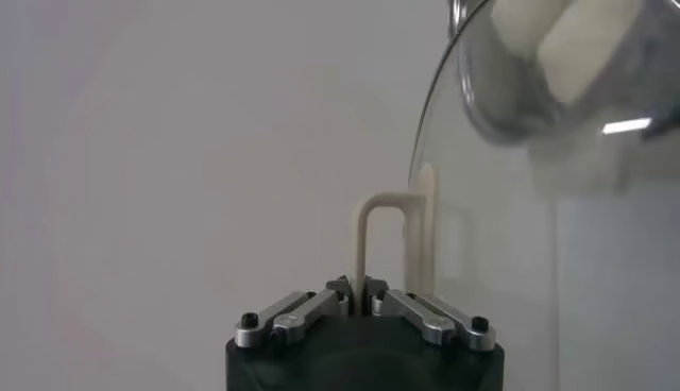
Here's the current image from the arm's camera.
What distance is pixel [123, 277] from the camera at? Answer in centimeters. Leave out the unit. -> 58.0
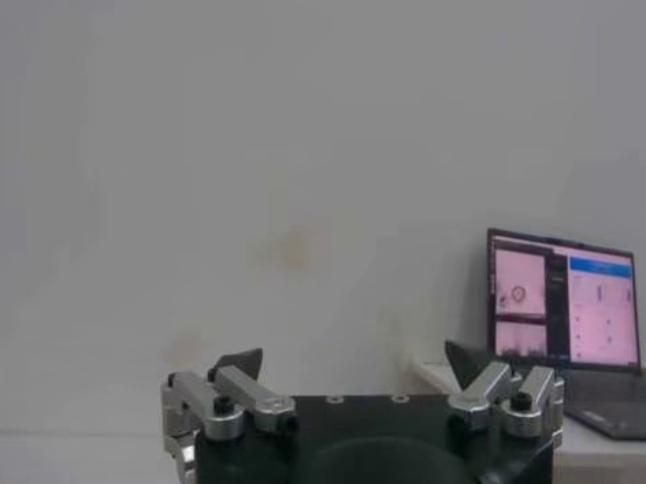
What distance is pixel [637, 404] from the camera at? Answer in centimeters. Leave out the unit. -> 62.0
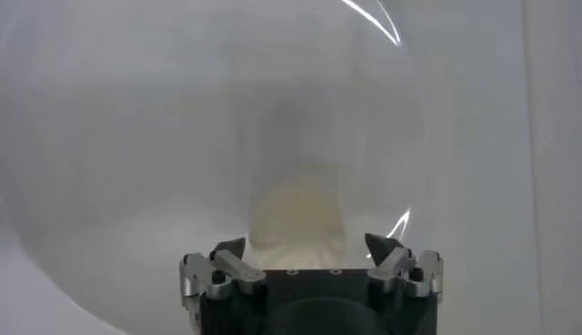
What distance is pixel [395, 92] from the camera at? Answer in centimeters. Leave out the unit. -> 26.3
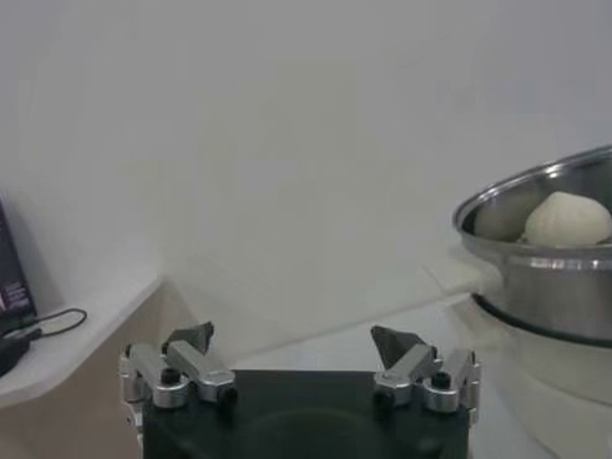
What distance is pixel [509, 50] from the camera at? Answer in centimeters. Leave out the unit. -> 65.0
